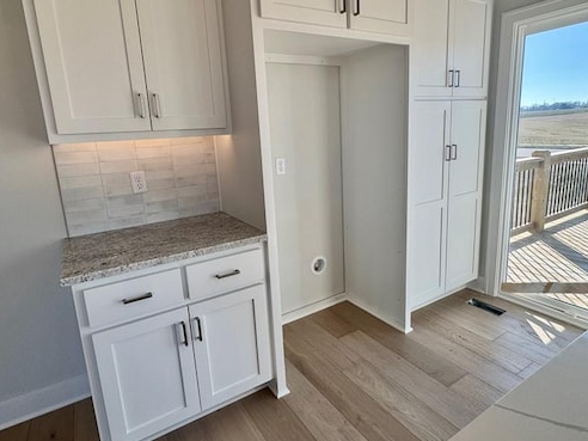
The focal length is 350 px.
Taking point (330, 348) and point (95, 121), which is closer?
point (95, 121)

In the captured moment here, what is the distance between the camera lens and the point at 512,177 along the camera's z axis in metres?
2.65

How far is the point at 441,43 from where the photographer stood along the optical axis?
224cm

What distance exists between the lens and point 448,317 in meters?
2.63

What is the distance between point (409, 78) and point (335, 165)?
2.74 ft

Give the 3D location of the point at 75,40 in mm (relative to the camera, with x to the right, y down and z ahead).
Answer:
(-920, -763, 1448)

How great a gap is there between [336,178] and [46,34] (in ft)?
6.24

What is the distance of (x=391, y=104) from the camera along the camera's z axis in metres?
2.18

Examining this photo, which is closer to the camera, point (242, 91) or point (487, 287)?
point (242, 91)

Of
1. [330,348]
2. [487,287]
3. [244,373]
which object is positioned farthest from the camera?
[487,287]

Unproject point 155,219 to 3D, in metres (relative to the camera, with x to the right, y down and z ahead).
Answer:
(-0.79, -0.01, 2.03)

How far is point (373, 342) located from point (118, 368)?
1543 millimetres

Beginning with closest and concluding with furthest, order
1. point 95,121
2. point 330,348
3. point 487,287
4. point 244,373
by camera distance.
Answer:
point 95,121, point 244,373, point 330,348, point 487,287

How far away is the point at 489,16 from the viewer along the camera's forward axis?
2438 millimetres

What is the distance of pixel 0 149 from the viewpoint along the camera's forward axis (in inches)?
64.5

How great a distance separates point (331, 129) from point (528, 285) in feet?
6.37

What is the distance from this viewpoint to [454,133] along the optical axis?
2462 millimetres

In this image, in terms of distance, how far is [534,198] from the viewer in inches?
107

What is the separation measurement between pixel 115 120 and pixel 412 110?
5.37 ft

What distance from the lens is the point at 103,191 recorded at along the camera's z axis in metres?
1.86

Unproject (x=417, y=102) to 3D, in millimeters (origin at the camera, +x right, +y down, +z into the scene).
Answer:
(789, -759, 2220)

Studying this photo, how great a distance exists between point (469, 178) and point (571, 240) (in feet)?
2.69

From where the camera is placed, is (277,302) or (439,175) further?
(439,175)
